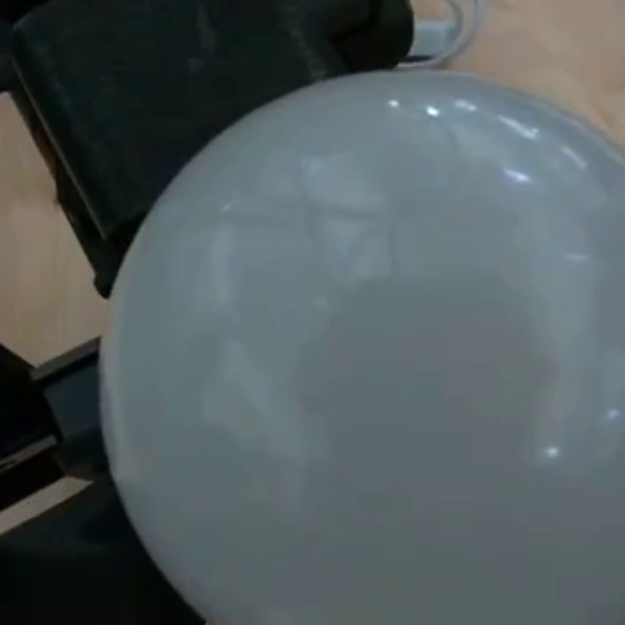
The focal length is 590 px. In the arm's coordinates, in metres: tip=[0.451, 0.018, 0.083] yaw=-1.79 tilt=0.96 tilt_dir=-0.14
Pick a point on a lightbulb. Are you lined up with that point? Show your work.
Lightbulb: at (419, 352)
Spot straight below the gripper: (358, 426)
Gap right in the image ≈ 0.006 m
Gap up in the image ≈ -0.015 m, ignoring height (the point only appears above the landing spot because of the viewpoint)
Image right, in the arm's axes = (cos(yaw), sin(yaw)) = (cos(-1.79), sin(-1.79)) = (-0.217, -0.976)
Image up, in the arm's axes = (-sin(yaw), cos(yaw)) = (0.976, -0.217)
Move = gap right * image right + gap up * image up = 0.006 * (-0.217, -0.976) + (-0.015) * (0.976, -0.217) = (-0.016, -0.003) m
Target = tip + move = (0.451, 0.018) + (-0.016, -0.003) = (0.435, 0.015) m
Distance to move = sqrt((-0.016)^2 + (-0.003)^2) = 0.016 m
Lined up (within 0.02 m)? 0.016 < 0.02, so yes
